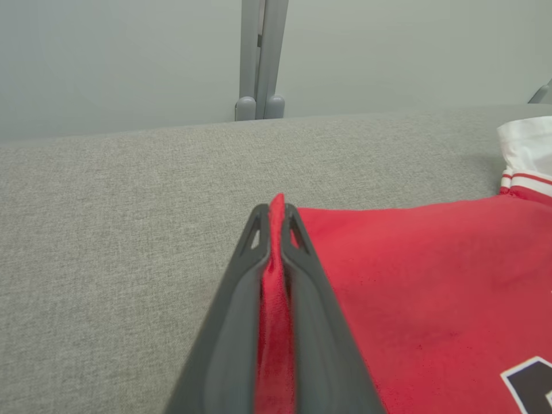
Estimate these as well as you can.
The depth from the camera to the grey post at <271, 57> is 50.5 cm.
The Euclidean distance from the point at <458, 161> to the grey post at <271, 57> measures 37.8 cm.
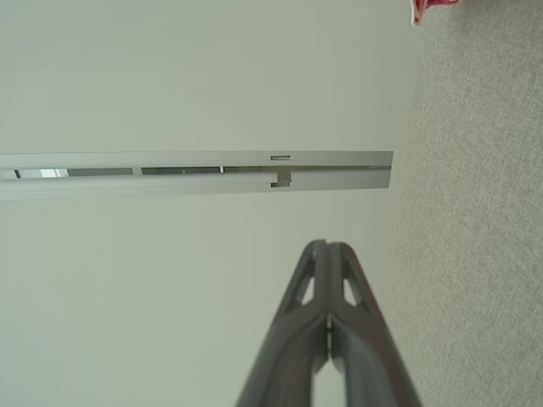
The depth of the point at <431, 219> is 28.7 cm.
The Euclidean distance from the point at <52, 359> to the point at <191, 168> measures 52.2 cm.
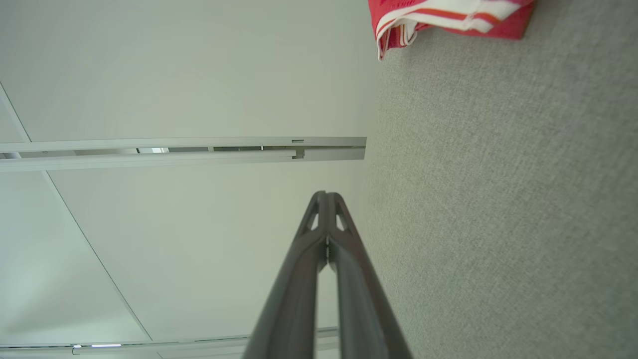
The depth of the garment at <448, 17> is 13.4 cm.
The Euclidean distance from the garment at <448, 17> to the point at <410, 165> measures 13.8 cm.
